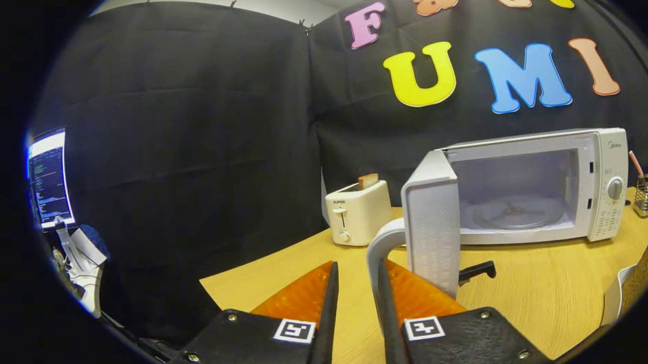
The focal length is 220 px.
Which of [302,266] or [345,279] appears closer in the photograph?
[345,279]

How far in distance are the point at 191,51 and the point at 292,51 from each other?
585 mm

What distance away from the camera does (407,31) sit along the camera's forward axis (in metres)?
0.75

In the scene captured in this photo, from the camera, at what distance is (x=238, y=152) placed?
90.9cm

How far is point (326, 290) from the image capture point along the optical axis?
108 mm

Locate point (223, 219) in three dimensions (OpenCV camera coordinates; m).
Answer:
(-0.419, 0.177, 0.858)

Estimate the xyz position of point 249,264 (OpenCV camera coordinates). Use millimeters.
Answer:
(-242, 294, 636)

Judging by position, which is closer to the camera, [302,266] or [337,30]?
[302,266]

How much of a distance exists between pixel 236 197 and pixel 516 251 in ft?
3.15

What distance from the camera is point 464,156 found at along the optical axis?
1.196ft

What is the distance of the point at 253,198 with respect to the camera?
0.95 m

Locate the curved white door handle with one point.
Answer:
(378, 248)

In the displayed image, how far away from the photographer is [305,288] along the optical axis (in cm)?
10.9

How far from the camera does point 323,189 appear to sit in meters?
1.25

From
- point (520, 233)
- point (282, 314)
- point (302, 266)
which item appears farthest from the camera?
point (302, 266)

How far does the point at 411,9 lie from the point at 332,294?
122.9 centimetres

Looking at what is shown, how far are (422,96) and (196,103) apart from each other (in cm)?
93.6

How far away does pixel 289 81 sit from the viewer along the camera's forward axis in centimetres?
107.1
